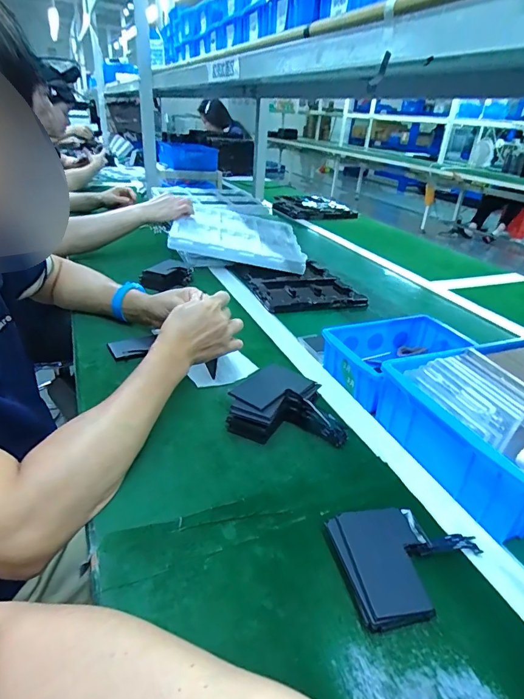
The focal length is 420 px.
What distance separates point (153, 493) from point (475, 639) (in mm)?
286

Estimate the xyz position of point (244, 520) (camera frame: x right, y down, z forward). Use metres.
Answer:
(-0.016, 0.155, 0.377)

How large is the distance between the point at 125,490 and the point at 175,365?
0.467 ft

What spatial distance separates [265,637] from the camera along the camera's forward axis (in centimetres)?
29.4

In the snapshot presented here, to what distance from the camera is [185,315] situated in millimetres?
490

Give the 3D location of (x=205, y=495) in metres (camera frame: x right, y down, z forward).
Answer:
(-0.054, 0.140, 0.398)

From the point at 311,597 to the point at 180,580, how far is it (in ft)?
0.338

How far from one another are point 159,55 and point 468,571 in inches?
75.78

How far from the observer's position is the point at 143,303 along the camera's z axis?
0.649 meters

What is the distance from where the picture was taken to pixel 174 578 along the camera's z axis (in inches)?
12.84

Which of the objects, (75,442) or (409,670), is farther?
(75,442)

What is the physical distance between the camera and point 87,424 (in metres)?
0.385

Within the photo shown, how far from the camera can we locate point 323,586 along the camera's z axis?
0.331 m

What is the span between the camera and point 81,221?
95.1 cm

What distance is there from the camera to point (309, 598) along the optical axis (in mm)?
322

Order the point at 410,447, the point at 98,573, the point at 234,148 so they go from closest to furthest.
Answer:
the point at 98,573 < the point at 410,447 < the point at 234,148

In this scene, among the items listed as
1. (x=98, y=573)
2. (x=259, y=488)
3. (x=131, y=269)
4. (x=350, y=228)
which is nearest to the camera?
(x=98, y=573)

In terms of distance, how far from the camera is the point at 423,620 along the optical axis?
31.2 centimetres

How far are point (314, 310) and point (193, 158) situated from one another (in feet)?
4.103

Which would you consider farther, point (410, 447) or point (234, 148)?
point (234, 148)

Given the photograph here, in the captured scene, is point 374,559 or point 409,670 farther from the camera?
point 374,559

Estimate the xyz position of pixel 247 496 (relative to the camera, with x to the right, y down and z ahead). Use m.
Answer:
(-0.014, 0.142, 0.401)

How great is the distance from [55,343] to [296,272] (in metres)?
0.757
